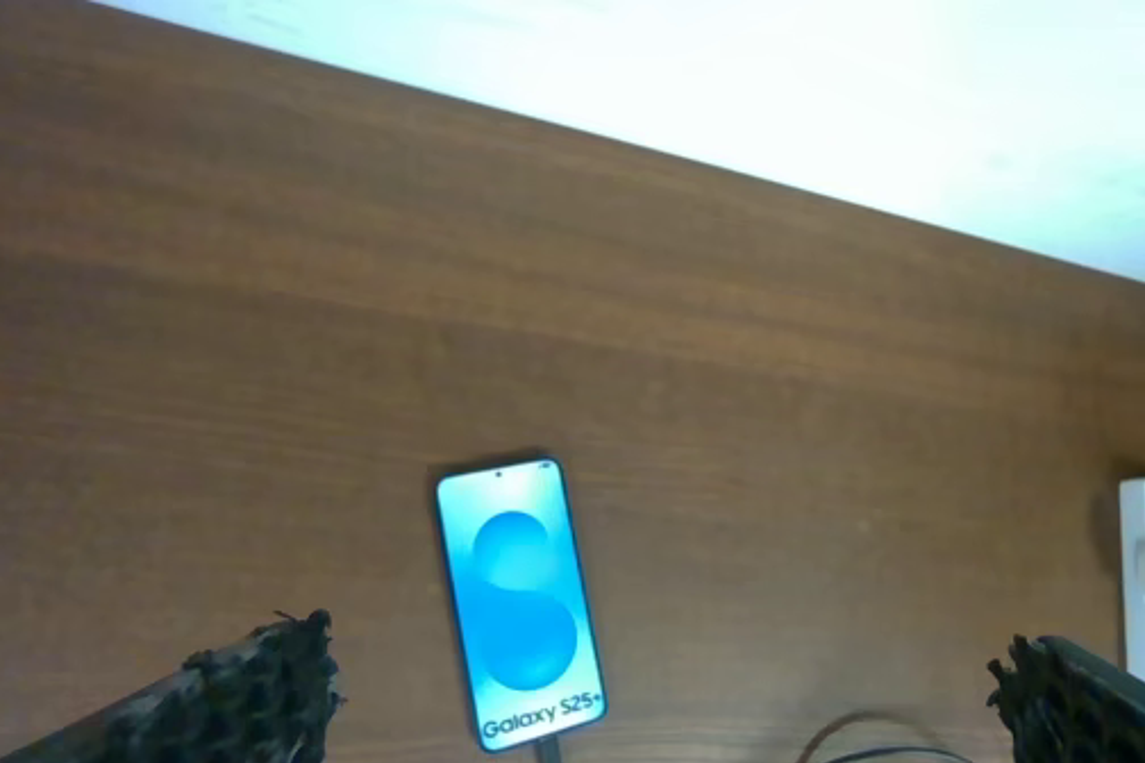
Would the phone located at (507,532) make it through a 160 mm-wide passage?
yes

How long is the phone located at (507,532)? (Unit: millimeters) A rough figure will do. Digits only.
157

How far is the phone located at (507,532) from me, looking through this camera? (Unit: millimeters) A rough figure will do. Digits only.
432

